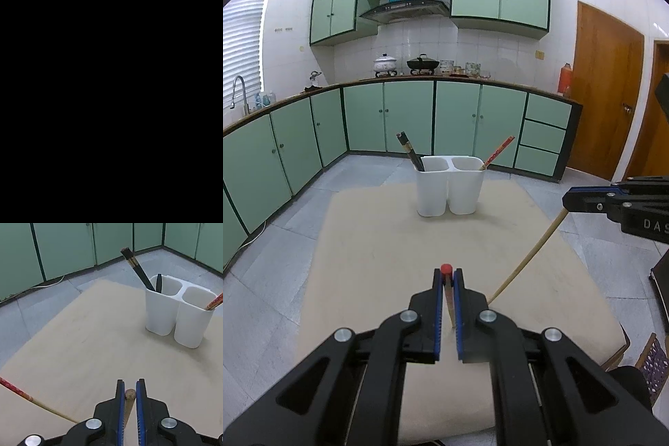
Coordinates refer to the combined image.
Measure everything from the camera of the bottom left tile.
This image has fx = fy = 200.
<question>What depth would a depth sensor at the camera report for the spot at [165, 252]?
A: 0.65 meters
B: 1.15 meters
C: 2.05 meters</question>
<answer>C</answer>
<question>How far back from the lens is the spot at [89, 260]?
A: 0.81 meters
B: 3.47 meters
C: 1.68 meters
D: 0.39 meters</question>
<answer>C</answer>
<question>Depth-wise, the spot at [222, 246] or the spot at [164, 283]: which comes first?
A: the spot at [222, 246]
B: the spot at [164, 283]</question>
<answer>B</answer>
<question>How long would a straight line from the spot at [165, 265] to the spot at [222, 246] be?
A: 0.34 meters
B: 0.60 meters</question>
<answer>B</answer>
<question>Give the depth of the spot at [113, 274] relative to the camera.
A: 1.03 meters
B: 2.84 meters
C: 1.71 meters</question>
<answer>C</answer>
